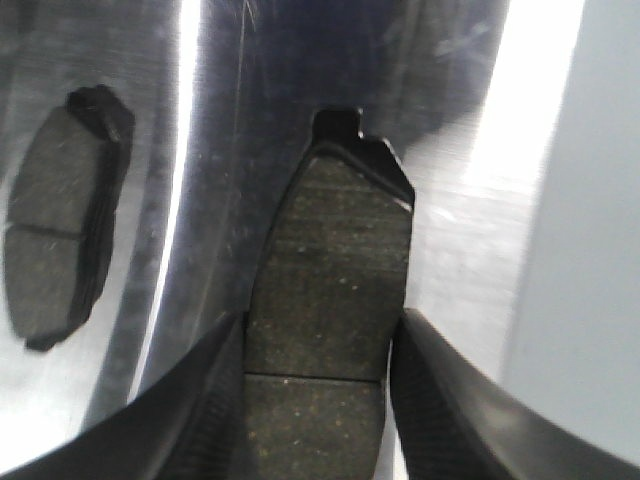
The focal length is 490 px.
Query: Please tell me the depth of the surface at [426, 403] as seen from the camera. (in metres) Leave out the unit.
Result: 0.091
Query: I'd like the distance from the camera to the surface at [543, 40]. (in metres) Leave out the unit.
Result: 0.227
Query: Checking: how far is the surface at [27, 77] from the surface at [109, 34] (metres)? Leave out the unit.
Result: 0.044
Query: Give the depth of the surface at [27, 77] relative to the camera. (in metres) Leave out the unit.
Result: 0.233
